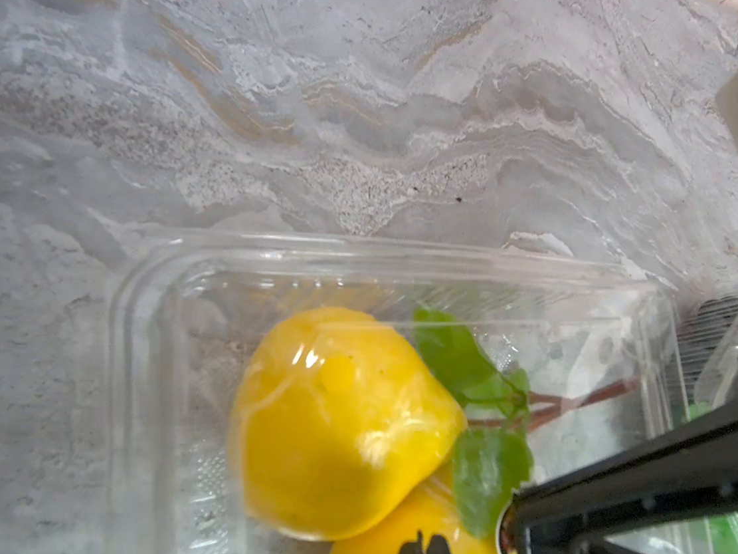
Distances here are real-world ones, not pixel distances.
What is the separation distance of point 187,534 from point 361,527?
59 mm

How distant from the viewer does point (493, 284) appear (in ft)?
0.676

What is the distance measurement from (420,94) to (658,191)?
0.618ft

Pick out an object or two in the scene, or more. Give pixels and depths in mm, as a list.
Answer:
- lid (143, 380): 141 mm
- small round sticker (505, 543): 107 mm
- yellow fruit (336, 421): 105 mm

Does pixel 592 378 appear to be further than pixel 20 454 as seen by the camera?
Yes

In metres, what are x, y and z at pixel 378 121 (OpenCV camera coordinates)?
(0.005, -0.063, 0.199)

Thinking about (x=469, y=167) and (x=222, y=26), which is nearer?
(x=222, y=26)

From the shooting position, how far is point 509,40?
9.75 inches

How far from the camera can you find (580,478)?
9.8 centimetres

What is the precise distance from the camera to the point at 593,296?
235 millimetres

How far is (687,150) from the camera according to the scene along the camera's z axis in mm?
313

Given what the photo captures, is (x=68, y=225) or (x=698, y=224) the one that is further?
(x=698, y=224)

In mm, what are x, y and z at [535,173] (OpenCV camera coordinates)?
(91, -52, 234)

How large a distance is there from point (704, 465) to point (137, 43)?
19.7cm

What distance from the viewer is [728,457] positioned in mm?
78

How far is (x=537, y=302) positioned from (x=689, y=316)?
13.8 centimetres

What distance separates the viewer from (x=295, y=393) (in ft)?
0.352

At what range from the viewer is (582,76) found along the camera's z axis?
272mm
